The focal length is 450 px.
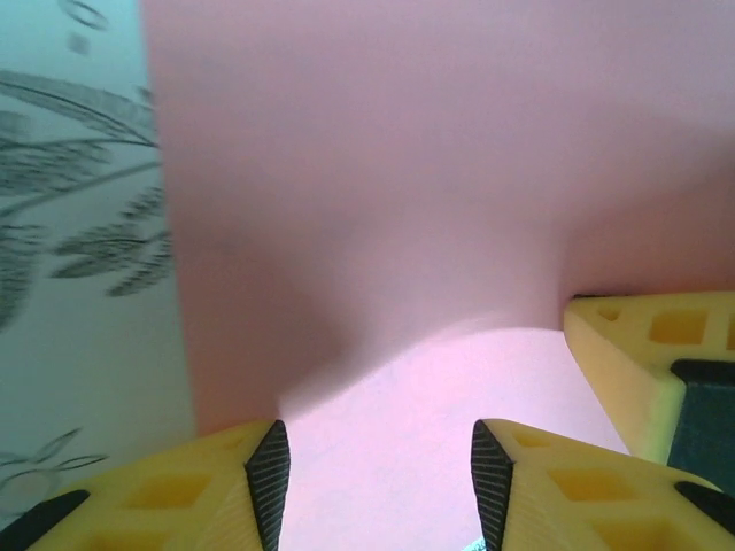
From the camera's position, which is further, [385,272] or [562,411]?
[562,411]

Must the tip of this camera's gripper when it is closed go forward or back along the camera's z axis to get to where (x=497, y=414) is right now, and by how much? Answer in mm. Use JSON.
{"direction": "forward", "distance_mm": 50}

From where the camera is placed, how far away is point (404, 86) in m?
0.09

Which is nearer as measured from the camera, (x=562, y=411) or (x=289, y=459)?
(x=289, y=459)

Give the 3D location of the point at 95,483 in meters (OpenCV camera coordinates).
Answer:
(-0.041, 0.031, 0.065)

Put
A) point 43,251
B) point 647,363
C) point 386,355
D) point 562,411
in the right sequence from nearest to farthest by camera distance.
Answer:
point 43,251, point 647,363, point 386,355, point 562,411

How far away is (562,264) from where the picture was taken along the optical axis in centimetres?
14.2

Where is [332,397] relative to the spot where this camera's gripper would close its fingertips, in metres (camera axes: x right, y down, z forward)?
(-0.011, -0.006, 0.010)

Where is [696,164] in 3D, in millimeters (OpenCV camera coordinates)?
(130, -44, 176)

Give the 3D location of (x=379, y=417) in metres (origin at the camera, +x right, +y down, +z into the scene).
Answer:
(0.002, 0.036, 0.114)

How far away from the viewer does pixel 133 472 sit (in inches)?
2.70

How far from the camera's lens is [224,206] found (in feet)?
0.26

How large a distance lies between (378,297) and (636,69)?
0.11 metres

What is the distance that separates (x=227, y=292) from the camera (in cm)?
8.2

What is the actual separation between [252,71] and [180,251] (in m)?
0.03

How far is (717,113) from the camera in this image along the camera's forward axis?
17.4cm

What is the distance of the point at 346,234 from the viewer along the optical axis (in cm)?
9.4

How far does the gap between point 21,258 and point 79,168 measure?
0.61 inches

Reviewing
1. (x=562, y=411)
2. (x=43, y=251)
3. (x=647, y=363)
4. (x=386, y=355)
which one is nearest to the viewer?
(x=43, y=251)

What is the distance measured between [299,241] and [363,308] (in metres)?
0.02

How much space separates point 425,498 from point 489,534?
56 mm

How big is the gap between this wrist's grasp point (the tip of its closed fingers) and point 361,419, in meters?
0.02

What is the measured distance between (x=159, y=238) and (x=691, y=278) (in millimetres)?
213

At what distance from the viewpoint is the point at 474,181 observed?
0.11m

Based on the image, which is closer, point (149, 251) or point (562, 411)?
point (149, 251)

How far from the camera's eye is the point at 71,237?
0.218 ft

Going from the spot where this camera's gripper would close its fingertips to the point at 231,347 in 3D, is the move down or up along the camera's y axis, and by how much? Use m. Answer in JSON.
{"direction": "up", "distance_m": 0.021}
